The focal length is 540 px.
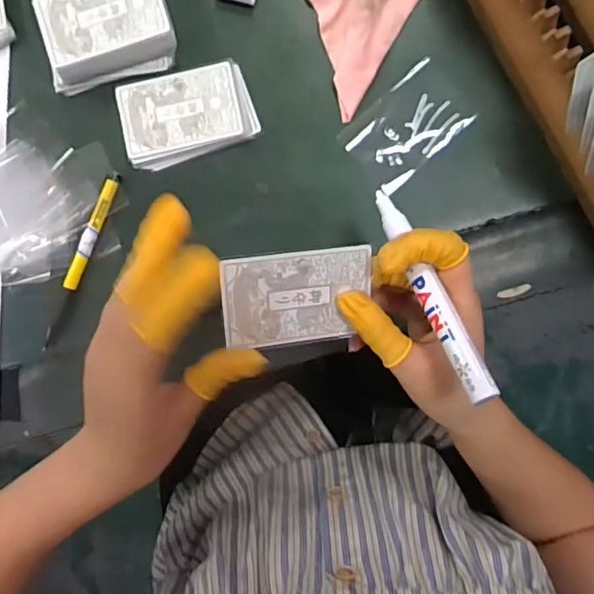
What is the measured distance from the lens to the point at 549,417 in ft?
3.640

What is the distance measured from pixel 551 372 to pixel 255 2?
0.970 m

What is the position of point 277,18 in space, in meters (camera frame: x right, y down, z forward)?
(-0.014, -0.204, 0.394)

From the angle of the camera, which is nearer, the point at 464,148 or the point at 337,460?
the point at 464,148

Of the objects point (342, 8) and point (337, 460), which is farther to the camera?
point (337, 460)

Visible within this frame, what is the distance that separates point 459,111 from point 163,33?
215 mm

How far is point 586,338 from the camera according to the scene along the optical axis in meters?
1.081

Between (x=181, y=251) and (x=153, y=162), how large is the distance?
0.556 ft

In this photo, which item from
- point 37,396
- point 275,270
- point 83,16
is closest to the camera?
point 275,270

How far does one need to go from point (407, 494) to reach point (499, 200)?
0.717 feet

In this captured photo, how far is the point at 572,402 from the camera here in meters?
1.103

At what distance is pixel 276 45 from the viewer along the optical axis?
395 millimetres

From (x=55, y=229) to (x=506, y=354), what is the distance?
95.5cm

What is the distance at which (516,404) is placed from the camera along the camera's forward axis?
3.651 feet

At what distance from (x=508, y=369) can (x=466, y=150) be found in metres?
0.828

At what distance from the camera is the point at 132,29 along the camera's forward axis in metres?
0.373

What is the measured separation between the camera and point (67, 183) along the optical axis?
1.298 ft

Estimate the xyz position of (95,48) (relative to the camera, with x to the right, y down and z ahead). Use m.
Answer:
(-0.139, -0.172, 0.374)

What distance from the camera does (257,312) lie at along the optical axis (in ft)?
0.985

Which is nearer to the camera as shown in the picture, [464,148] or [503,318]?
[464,148]

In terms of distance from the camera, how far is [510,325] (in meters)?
1.112

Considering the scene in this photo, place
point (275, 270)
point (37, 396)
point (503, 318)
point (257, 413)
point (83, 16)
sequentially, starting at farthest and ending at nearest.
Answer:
point (503, 318)
point (257, 413)
point (37, 396)
point (83, 16)
point (275, 270)

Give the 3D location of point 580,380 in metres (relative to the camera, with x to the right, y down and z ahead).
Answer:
(0.576, 0.170, 1.094)
